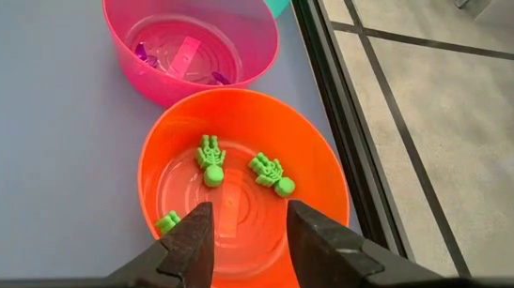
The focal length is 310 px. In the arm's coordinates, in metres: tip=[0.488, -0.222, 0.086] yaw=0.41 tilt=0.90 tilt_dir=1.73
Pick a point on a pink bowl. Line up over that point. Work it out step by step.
Pink bowl: at (198, 38)
Going straight down, the gripper lands at: (194, 263)
Error right in the image ≈ -0.007 m
Error up in the image ≈ 0.177 m
Image right, in the arm's axes = (cos(yaw), sin(yaw)) = (cos(0.41), sin(0.41)) = (0.917, 0.399)
Image up, in the arm's axes = (-sin(yaw), cos(yaw)) = (-0.399, 0.917)
Move = error right × image right + error up × image up = -0.007 × (0.917, 0.399) + 0.177 × (-0.399, 0.917) = (-0.077, 0.160) m
Goal = tip + move = (0.488, -0.222) + (-0.077, 0.160) = (0.411, -0.062) m
Distance to move = √((-0.077)² + 0.160²) = 0.178 m
Lined up already (within 0.02 m)? 0.178 ≥ 0.02, so no
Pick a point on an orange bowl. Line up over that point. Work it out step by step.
Orange bowl: at (257, 126)
Going straight down, the gripper lands at: (194, 263)
Error right in the image ≈ 0.031 m
Error up in the image ≈ 0.085 m
Image right, in the arm's axes = (cos(yaw), sin(yaw)) = (cos(0.41), sin(0.41)) = (0.917, 0.399)
Image up, in the arm's axes = (-sin(yaw), cos(yaw)) = (-0.399, 0.917)
Move = error right × image right + error up × image up = 0.031 × (0.917, 0.399) + 0.085 × (-0.399, 0.917) = (-0.005, 0.090) m
Goal = tip + move = (0.488, -0.222) + (-0.005, 0.090) = (0.483, -0.132) m
Distance to move = √((-0.005)² + 0.090²) = 0.090 m
Lined up already (within 0.02 m)? 0.090 ≥ 0.02, so no
